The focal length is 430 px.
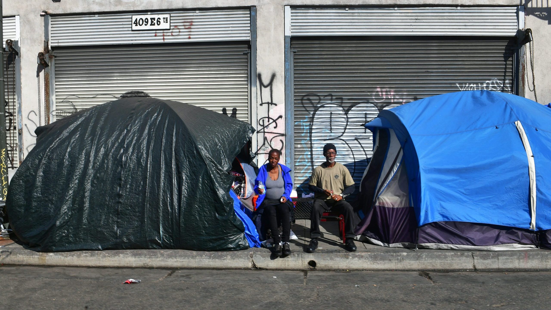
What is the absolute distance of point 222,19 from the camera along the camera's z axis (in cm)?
852

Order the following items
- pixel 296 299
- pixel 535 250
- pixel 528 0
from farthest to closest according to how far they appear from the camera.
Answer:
pixel 528 0 → pixel 535 250 → pixel 296 299

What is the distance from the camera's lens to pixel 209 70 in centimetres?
861

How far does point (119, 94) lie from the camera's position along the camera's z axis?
28.9ft

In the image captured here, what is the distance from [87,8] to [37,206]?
467 cm

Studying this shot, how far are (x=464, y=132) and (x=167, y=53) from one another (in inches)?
228

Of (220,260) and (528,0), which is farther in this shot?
(528,0)

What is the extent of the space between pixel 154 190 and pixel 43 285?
5.59 ft

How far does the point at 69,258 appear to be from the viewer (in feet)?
18.4

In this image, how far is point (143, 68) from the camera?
8742mm

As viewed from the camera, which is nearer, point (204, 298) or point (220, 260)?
point (204, 298)

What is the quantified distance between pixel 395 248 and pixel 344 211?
0.82 meters

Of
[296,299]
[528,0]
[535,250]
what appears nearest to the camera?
[296,299]

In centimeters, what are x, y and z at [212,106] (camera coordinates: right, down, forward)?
(-128, -99, 863)

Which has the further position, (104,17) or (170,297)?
(104,17)

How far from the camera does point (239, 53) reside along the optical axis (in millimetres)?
8539

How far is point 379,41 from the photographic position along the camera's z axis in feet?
27.8

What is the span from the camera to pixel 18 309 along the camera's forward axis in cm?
406

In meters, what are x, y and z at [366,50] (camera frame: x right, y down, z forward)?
(1.79, -2.06, 8.49)

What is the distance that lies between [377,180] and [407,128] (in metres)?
0.99

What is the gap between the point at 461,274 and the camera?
5164 mm

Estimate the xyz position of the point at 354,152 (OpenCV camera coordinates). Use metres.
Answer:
(1.58, -0.05, 8.53)

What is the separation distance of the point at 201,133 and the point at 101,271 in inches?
87.0
